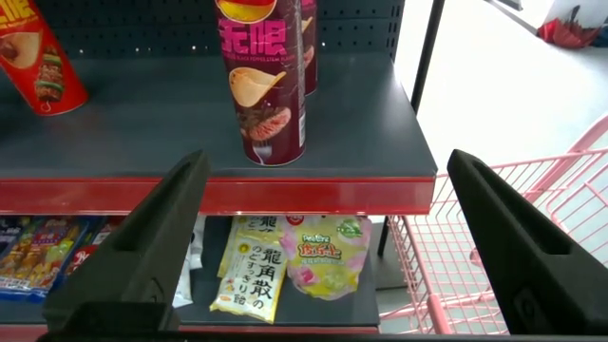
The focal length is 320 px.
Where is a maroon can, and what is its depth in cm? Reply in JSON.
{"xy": [260, 23], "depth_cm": 22.2}
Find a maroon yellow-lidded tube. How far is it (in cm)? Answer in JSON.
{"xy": [34, 62], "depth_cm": 36.9}
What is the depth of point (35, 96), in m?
0.39
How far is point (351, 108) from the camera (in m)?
0.39
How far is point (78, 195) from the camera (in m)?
0.33
